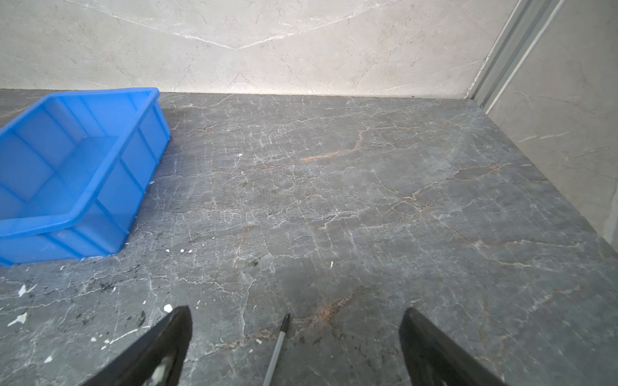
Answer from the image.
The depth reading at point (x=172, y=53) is forty centimetres.
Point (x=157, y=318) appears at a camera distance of seventeen centimetres.
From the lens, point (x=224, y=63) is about forty-one centimetres away.
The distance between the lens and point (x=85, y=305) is seventeen centimetres.
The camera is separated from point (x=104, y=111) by twenty-nine centimetres.
